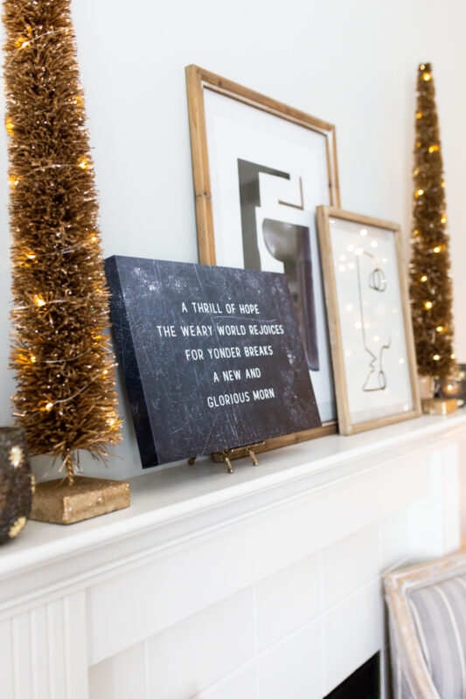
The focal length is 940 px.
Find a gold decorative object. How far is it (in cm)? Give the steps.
Location: (430, 241)
Endpoints: (425, 63), (433, 396)
Span in the image = √((433 - 425)² + (396 - 63)²) = 333 px
Actual span ≈ 58.2 cm
Distance from the camera = focal length × actual span / span in the image = 940 × 58.2 / 333 = 164.3 cm
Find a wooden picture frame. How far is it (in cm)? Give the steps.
Location: (205, 183)
Endpoints: (223, 79), (307, 438)
Span in the image = √((307 - 223)² + (438 - 79)²) = 369 px
Actual span ≈ 48.5 cm
Distance from the camera = focal length × actual span / span in the image = 940 × 48.5 / 369 = 123.6 cm
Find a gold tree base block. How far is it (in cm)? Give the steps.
Location: (78, 499)
Endpoints: (32, 506), (128, 492)
Span in the image = √((128 - 32)² + (506 - 492)²) = 97 px
Actual span ≈ 10.1 cm
Distance from the camera = focal length × actual span / span in the image = 940 × 10.1 / 97 = 97.9 cm
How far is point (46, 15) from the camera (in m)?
0.97
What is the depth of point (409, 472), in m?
1.50
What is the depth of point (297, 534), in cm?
124.1
